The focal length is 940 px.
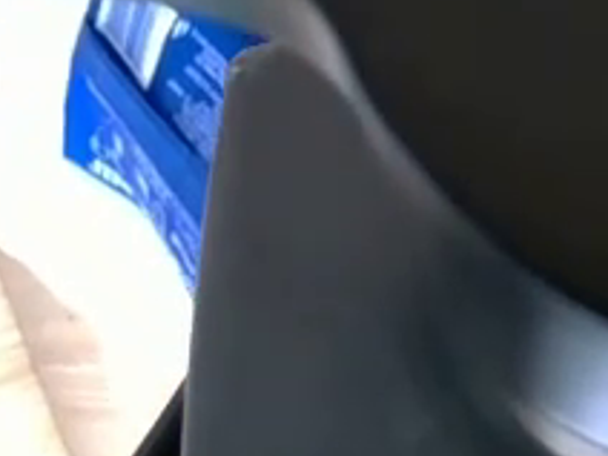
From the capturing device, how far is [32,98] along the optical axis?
401mm

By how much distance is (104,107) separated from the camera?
1.081ft

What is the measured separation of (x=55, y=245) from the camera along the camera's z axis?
39.7 centimetres

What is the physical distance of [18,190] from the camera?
407mm

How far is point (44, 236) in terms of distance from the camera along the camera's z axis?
0.400 metres

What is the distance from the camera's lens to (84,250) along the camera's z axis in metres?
0.390

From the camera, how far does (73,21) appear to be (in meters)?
0.369

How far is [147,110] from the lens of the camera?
0.995 feet
